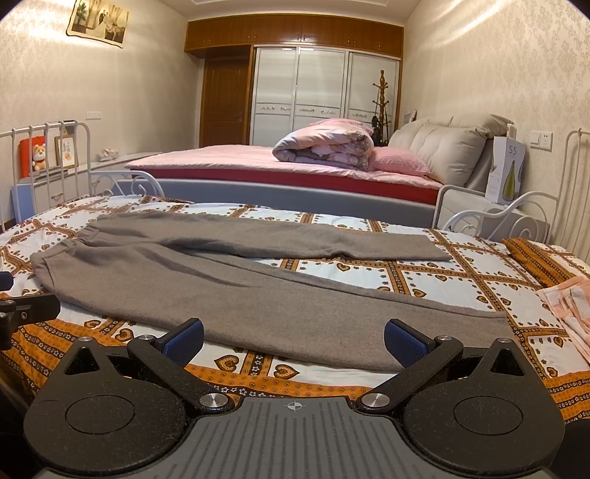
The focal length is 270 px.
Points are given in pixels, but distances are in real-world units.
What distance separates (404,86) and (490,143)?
268.7 cm

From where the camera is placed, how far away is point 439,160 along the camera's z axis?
1351 mm

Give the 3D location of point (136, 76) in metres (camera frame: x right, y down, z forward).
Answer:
(-1.965, -2.185, 2.442)

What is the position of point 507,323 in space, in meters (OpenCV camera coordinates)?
(0.345, 0.113, 0.340)

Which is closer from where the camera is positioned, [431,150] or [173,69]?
[431,150]

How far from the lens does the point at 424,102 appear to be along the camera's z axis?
2.384m

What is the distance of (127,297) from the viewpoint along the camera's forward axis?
1.121ft

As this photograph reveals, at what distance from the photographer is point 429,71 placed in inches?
83.72

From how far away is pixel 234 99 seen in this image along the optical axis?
383.1 cm

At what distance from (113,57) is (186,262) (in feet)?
10.637

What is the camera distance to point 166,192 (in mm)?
1391

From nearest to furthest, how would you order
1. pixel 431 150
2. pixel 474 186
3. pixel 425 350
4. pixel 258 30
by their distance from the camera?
pixel 425 350 → pixel 474 186 → pixel 431 150 → pixel 258 30

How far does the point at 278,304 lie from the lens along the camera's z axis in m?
0.377

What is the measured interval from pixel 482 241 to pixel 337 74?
11.775 ft

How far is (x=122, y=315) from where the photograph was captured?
0.305 meters

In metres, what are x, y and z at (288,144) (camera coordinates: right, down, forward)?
(-0.041, -0.604, 1.443)

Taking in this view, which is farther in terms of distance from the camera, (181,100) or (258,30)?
(181,100)

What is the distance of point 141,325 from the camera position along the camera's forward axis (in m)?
0.303

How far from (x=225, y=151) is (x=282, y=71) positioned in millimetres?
2430

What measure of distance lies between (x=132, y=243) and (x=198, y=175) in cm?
102.1

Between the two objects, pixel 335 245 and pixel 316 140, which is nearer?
pixel 335 245

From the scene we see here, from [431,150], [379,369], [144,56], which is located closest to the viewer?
[379,369]

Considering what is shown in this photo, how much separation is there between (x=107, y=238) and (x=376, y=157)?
139.3 cm
